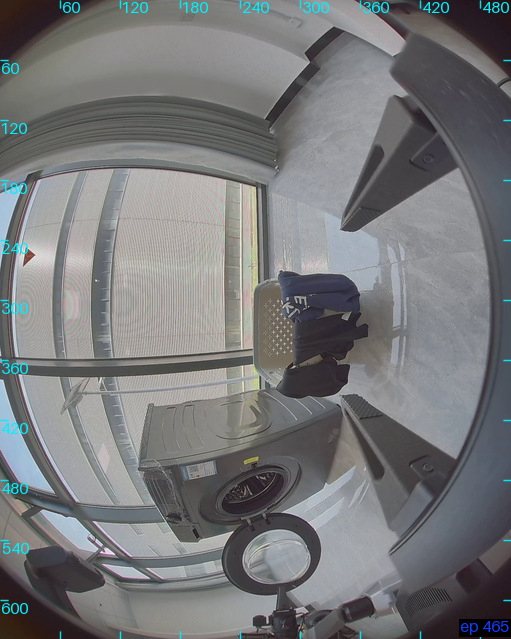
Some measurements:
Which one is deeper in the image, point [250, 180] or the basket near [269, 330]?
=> Point [250, 180]
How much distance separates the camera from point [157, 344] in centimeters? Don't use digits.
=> One hundred eight centimetres
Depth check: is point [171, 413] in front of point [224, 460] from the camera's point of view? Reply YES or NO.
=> NO
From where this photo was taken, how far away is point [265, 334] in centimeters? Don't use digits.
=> Seventy-eight centimetres
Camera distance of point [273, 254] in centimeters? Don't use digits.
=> One hundred twenty-four centimetres
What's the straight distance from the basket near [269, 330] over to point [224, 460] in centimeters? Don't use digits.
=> Fifty-four centimetres
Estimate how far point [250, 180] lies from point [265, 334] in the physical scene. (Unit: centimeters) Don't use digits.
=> One hundred thirty-six centimetres
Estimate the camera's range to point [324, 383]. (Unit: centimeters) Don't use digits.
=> Fifty-seven centimetres
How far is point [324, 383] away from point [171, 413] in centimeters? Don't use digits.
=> Sixty-four centimetres
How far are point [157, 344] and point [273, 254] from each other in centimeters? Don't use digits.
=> One hundred four centimetres
